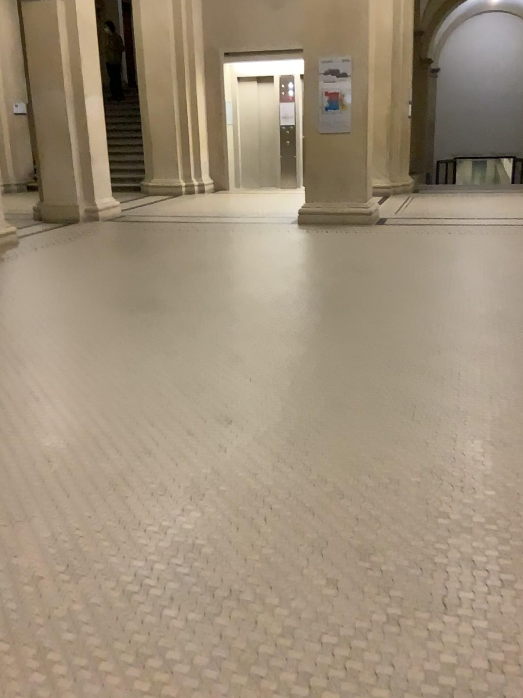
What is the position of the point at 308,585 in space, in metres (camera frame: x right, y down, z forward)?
(0.14, 0.73, 2.21)

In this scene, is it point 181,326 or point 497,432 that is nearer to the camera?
point 497,432

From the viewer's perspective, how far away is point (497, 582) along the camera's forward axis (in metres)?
2.19

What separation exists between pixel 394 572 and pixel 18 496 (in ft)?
4.81

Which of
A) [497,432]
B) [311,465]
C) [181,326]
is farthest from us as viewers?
[181,326]

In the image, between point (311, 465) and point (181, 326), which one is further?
point (181, 326)

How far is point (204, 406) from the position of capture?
357 centimetres

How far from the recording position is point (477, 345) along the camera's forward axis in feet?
14.0

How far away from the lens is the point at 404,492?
8.91 ft

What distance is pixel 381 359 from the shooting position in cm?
412

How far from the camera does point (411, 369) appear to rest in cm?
396

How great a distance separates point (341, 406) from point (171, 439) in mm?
860

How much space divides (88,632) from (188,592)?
12.3 inches

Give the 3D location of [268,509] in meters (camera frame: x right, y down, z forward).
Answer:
(0.03, 0.59, 2.64)

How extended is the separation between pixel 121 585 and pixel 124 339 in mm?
2553

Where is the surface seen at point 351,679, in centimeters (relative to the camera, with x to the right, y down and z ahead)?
(23, 84, 185)

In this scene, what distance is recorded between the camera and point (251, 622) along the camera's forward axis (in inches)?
81.2

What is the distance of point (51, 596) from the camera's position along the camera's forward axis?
221 centimetres

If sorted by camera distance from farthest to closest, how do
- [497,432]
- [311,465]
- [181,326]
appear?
[181,326] > [497,432] > [311,465]

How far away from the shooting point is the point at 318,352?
4.27 metres

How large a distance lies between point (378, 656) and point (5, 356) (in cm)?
319

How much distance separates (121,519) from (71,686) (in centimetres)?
78
